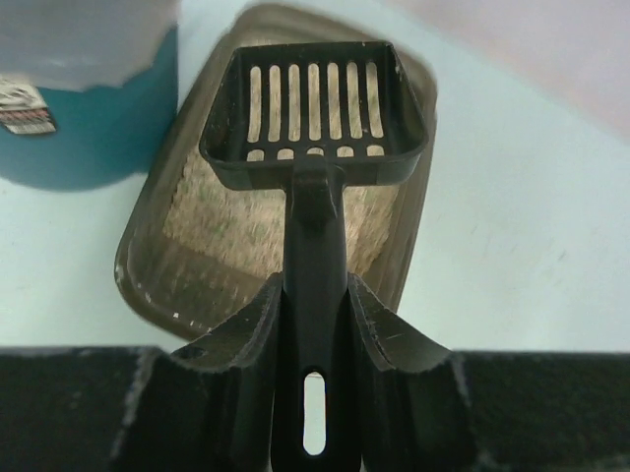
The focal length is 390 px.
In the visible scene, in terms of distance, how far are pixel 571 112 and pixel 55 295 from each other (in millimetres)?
688

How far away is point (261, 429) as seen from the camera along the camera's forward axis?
0.082 metres

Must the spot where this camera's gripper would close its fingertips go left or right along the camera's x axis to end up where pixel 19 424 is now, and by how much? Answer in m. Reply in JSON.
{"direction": "left", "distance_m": 0.023}

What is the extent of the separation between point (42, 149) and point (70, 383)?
0.325 metres

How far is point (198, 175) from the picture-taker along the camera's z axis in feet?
1.332

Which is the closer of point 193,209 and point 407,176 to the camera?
point 407,176

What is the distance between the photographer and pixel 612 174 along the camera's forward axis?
1.763ft

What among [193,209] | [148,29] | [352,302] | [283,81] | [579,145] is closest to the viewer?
[352,302]

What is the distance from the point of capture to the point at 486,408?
0.032 m

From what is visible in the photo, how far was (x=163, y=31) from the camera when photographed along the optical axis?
0.274m

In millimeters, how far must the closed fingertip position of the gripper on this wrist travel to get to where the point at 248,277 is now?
211

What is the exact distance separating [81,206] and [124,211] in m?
0.042

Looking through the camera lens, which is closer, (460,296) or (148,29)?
(148,29)

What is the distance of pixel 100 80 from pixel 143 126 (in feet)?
0.314

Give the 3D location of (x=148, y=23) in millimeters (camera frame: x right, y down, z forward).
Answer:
(-110, -138, 244)

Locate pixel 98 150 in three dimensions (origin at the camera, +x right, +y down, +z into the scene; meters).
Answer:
(-0.183, -0.073, 0.317)

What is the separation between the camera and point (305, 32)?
0.387 m

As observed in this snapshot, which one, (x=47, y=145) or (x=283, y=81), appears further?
(x=47, y=145)

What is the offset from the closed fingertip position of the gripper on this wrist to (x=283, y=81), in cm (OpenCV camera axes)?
(-1.8, -10.0, 5.4)

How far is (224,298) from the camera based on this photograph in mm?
333

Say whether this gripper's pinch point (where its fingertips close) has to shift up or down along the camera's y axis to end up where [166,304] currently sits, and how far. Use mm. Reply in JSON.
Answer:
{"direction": "down", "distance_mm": 38}

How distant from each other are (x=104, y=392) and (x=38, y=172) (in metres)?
0.370

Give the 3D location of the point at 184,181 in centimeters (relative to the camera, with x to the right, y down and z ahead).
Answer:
(-14.1, -6.0, 40.1)

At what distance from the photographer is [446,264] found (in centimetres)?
45.8

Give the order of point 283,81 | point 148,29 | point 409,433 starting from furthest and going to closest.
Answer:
point 148,29 > point 283,81 > point 409,433

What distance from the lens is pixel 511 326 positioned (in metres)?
0.451

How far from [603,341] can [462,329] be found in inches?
7.33
